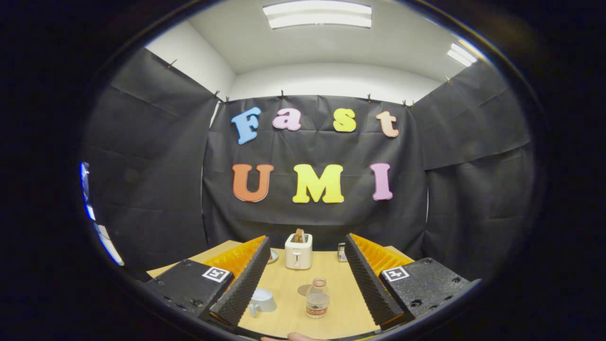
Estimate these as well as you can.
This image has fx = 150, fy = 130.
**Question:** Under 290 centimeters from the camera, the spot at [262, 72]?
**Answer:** Yes

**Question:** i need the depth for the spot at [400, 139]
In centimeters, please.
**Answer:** 111.1 centimeters

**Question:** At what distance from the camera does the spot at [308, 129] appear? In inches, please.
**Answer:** 45.5 inches

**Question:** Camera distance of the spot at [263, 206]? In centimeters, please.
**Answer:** 101.0 centimeters

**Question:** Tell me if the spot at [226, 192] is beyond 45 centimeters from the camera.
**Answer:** Yes

